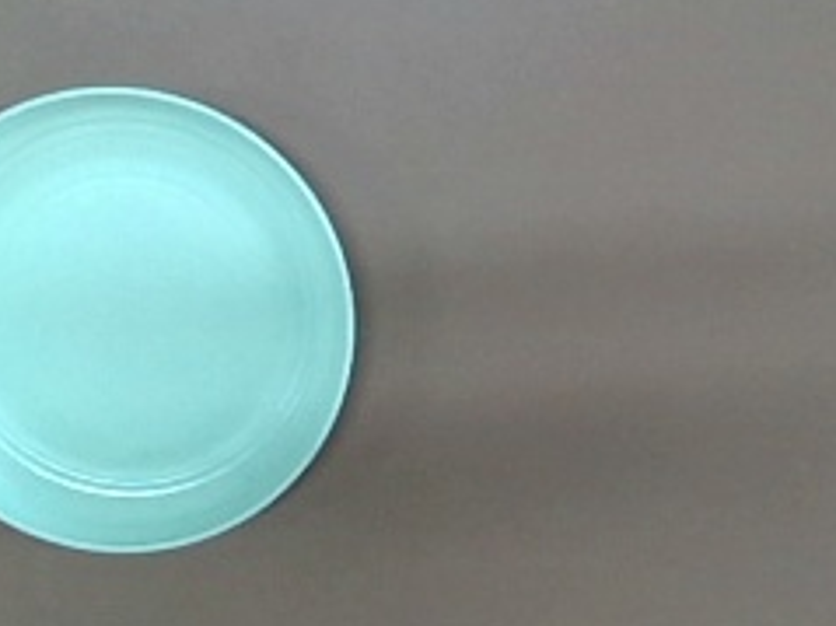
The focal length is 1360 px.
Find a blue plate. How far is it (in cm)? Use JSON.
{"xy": [117, 306], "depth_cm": 58.1}
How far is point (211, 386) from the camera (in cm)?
58.4
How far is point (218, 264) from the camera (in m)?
0.577
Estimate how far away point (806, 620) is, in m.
0.598
